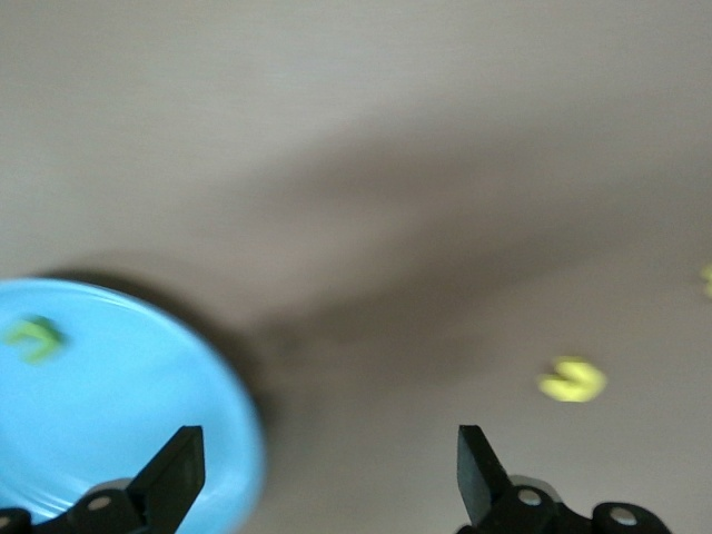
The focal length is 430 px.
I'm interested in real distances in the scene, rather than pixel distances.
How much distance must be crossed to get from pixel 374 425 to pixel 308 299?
0.299ft

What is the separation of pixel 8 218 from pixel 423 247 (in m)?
0.214

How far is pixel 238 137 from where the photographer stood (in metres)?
0.206

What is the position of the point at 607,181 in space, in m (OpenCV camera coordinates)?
(0.124, -0.045, 0.214)

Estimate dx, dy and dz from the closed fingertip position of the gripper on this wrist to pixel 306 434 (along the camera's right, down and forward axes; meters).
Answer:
(-0.022, 0.038, 0.100)

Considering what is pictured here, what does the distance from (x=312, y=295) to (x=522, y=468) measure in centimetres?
17.8

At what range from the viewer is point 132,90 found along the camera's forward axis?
0.199 m

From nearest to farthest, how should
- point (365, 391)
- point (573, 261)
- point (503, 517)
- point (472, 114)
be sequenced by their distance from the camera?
point (503, 517), point (472, 114), point (573, 261), point (365, 391)

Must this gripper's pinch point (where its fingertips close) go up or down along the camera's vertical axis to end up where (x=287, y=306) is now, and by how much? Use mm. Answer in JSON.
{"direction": "up", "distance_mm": 43}

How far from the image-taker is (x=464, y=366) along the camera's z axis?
24.9cm

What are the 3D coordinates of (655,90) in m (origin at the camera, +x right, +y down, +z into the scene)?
(0.139, -0.085, 0.200)

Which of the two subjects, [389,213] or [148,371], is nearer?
[389,213]

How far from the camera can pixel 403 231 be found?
0.222 metres

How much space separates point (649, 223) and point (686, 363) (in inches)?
3.66

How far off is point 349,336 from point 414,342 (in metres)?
0.037

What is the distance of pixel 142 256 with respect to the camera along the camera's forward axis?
22.5 centimetres

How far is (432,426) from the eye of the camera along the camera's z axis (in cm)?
26.3

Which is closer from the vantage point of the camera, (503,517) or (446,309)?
(503,517)

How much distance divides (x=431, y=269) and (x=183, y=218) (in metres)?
0.131

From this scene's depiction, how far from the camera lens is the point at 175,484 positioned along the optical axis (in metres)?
0.126

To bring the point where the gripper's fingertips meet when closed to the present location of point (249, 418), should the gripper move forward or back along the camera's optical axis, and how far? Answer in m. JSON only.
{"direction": "forward", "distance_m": 0.069}

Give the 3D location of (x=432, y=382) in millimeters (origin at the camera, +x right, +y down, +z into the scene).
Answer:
(43, 65, 253)

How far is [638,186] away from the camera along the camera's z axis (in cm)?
21.5

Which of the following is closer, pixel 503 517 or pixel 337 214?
pixel 503 517

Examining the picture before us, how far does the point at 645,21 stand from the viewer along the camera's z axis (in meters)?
0.190

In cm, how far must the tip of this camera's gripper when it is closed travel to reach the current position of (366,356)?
8.4

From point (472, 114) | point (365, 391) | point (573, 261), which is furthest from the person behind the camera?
point (365, 391)
